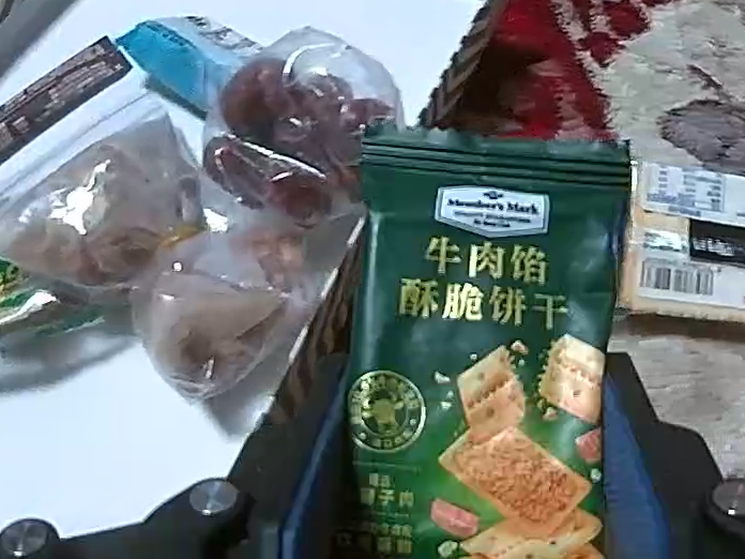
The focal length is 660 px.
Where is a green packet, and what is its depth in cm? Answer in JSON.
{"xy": [471, 525], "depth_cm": 10.0}
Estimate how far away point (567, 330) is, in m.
0.113
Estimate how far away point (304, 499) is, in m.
0.079
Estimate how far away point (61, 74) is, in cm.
24.7
